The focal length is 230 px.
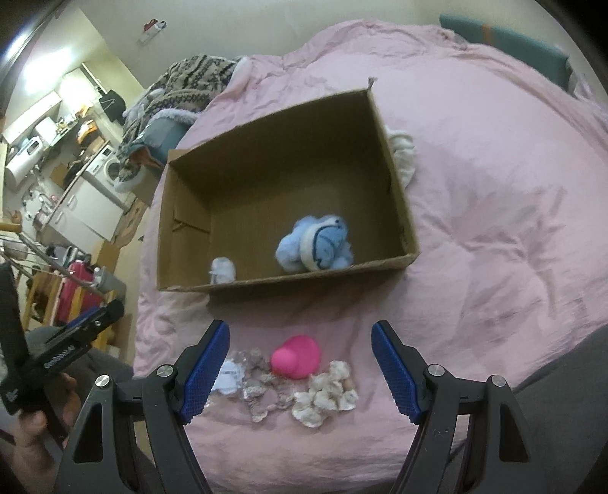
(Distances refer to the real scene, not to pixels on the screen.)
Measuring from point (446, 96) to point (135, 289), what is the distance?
1.886m

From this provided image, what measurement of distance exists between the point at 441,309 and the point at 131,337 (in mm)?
1587

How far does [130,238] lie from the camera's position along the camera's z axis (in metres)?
1.787

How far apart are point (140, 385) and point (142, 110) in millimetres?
1147

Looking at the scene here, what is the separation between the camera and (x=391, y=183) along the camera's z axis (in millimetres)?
209

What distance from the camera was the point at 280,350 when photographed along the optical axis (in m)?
0.213

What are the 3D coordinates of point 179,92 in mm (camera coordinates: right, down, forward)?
(-423, -588, 565)

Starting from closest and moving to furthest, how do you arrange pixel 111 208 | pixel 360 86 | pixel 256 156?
pixel 256 156 < pixel 360 86 < pixel 111 208

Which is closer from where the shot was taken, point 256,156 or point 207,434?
point 207,434

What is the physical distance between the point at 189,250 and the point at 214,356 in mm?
255

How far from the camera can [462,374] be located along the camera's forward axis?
0.158 metres

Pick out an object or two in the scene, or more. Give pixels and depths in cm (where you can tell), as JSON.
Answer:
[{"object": "open cardboard box", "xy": [399, 198]}, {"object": "pink soft toy", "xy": [296, 355], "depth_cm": 21.0}, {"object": "white cloth", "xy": [403, 160], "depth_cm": 28.2}]

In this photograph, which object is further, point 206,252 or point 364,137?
point 206,252

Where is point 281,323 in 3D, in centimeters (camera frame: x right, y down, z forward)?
(-2.4, 7.0, 26.4)

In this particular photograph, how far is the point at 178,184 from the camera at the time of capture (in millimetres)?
295

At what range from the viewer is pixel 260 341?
0.262 m

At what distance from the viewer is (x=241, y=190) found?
13.63 inches

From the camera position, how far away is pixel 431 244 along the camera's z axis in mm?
248
